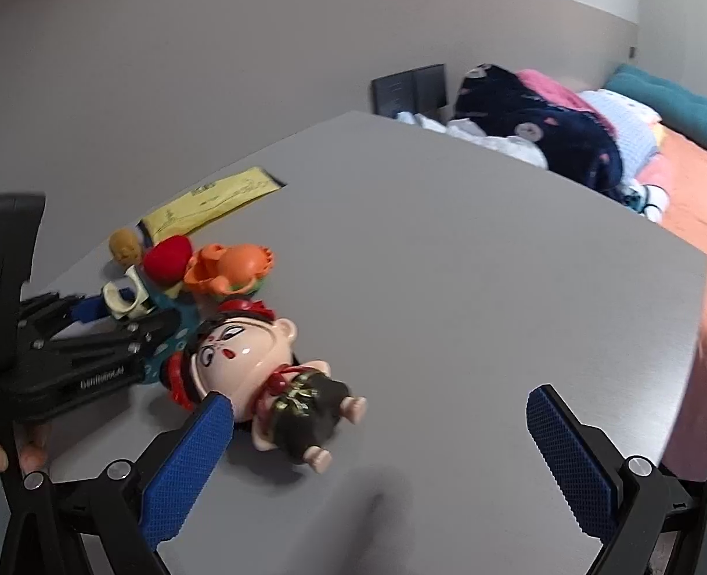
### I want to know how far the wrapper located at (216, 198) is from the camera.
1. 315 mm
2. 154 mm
1

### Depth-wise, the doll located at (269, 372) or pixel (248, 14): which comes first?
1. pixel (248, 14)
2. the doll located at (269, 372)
2

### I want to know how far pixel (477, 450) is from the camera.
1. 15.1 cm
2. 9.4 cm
1

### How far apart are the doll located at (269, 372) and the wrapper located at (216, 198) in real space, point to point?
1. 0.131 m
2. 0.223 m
2

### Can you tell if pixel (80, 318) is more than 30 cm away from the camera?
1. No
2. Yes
1

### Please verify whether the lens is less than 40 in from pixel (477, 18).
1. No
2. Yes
2

